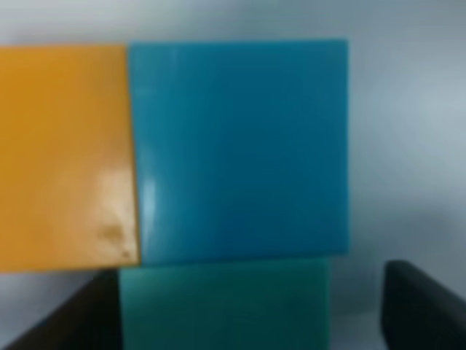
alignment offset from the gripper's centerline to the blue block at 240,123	left 0.2 cm, up 5.1 cm
